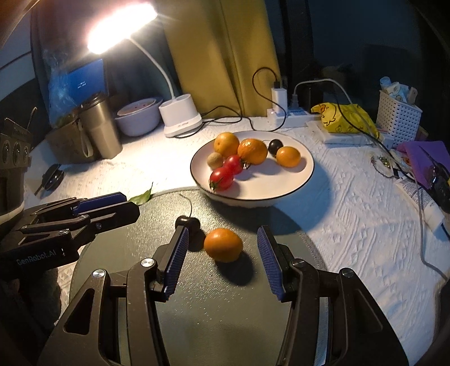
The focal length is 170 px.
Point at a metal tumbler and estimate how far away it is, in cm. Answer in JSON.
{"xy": [103, 126], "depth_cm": 32.1}
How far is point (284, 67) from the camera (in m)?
0.37
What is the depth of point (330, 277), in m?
0.06
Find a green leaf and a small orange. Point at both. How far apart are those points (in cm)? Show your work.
Green leaf: at (141, 196), depth ≈ 25.5 cm
Small orange: at (223, 244), depth ≈ 14.7 cm
Offset across the image ≈ 13.4 cm
Depth offset = 25.5 − 14.7 = 10.8 cm
Distance = √(offset across the image² + depth offset²) = √(13.4² + 10.8²) = 17.2 cm
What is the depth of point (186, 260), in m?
0.17
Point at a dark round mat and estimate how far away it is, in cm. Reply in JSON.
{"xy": [225, 303], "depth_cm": 13.1}
